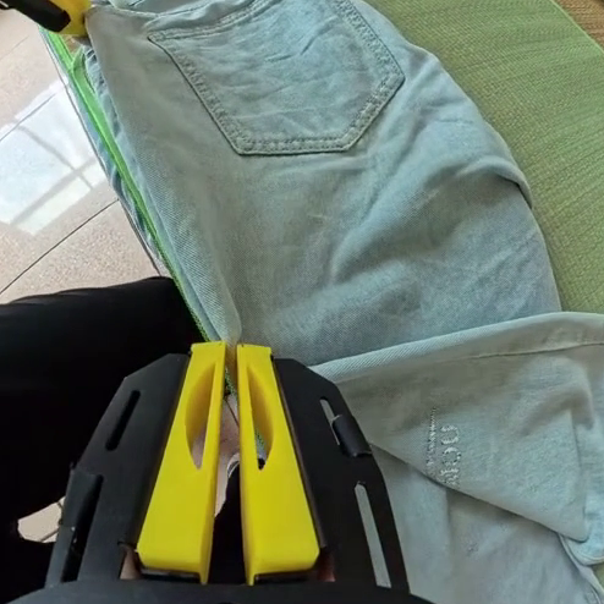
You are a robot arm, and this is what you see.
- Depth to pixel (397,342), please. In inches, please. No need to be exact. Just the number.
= 6
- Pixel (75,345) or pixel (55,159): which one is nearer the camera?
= pixel (75,345)
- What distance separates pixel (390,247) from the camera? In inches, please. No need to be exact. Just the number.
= 7
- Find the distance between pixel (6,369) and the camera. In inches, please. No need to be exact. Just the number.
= 6
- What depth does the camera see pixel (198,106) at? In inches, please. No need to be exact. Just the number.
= 7
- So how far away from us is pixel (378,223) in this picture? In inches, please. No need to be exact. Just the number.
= 7
